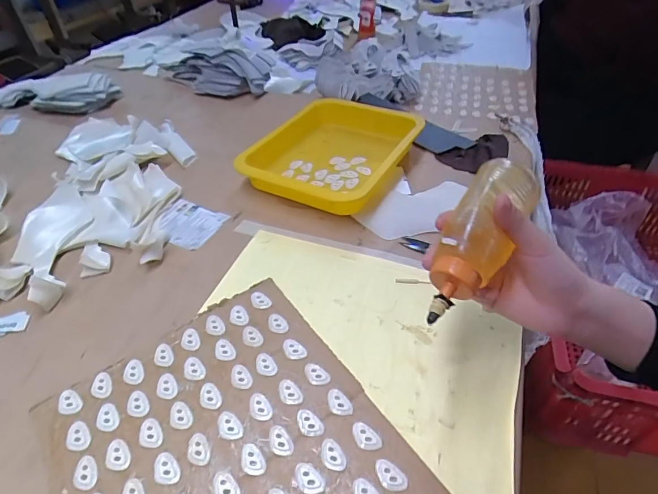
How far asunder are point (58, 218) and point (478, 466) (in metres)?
0.538

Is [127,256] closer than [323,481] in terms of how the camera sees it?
No

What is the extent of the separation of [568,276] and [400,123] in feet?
1.278

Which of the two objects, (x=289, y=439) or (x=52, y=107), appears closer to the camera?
(x=289, y=439)

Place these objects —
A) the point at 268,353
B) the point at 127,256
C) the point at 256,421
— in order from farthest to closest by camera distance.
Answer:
the point at 127,256 > the point at 268,353 > the point at 256,421

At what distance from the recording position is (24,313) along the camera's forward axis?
0.427 metres

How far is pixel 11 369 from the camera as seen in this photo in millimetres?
386

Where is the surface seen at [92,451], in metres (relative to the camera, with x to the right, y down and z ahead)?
(-0.188, 0.162, 0.328)

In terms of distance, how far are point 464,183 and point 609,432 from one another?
1.544 feet

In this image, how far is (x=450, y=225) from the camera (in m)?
0.305

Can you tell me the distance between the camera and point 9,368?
38.6 centimetres

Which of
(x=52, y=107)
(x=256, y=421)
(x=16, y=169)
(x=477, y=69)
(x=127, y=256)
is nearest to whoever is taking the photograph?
(x=256, y=421)

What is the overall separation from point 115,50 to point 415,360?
1.085 meters

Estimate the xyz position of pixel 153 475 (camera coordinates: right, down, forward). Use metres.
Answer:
(-0.133, 0.174, 0.314)

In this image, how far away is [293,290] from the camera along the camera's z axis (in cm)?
44.2

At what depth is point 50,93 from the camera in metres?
0.708

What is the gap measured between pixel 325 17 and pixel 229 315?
105.7 cm

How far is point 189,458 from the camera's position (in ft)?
1.058

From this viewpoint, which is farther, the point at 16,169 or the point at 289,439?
the point at 16,169

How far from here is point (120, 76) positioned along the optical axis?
871mm

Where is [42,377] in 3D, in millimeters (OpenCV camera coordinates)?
(-264, 120, 381)

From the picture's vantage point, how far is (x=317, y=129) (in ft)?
2.153

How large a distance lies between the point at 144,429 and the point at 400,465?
20.8 centimetres
